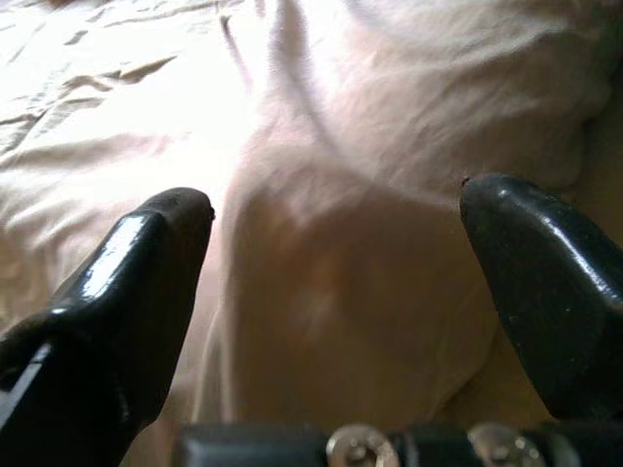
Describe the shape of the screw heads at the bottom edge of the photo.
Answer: Round
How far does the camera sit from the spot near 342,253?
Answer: Close to 13.2 cm.
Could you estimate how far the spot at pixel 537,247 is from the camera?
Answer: It's 6.9 cm away.
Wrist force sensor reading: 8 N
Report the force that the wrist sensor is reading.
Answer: The wrist sensor is reading 8 N.
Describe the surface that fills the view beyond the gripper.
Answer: It is a rumpled, pale pinkish-beige fabric.
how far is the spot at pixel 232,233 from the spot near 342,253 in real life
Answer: They're about 3.7 cm apart.
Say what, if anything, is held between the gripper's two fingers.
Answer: The gripper isn't holding anything between its fingers.
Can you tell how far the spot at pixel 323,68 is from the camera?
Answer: The depth is 25.2 cm.
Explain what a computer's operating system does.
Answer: It manages the computer's hardware and lets other programs run on it.
